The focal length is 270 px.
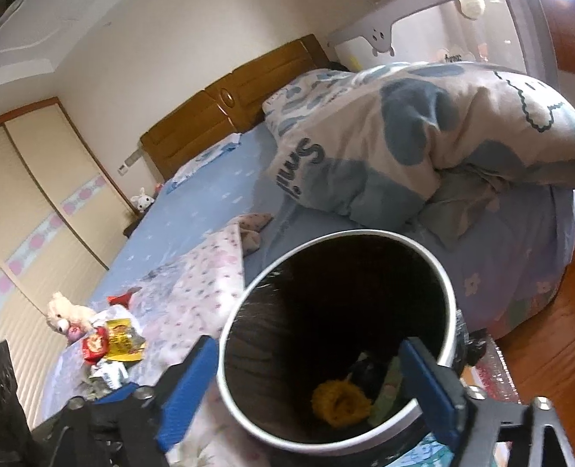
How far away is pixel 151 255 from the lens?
966mm

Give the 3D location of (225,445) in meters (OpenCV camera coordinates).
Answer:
(-0.054, 0.165, 0.157)

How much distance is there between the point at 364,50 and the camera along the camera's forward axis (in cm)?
122.6

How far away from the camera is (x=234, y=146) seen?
1.810 meters

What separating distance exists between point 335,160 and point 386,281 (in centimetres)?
21.4

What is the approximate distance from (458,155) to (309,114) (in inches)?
32.53

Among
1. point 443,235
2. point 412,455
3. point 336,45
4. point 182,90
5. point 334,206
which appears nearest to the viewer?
point 412,455

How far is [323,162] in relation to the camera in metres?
0.399

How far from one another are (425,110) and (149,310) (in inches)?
20.63

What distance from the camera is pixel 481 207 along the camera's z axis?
338 mm

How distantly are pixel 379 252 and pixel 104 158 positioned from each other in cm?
292.1

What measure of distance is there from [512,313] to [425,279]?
1.508 ft

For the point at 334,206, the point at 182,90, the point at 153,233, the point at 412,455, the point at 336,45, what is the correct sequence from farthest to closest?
the point at 182,90
the point at 336,45
the point at 153,233
the point at 334,206
the point at 412,455

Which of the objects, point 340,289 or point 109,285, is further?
point 109,285

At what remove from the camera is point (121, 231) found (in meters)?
2.249

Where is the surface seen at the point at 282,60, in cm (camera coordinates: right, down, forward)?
(-7.2, -145.4, 187.8)

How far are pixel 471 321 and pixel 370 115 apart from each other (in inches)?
15.52

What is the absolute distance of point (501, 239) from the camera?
0.336 m

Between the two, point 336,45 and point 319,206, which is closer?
point 319,206

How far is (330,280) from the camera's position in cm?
28.0

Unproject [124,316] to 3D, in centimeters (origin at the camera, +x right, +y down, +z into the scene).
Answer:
(-27.0, 12.5, 35.8)

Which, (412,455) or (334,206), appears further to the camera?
(334,206)

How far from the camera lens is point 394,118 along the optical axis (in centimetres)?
30.2
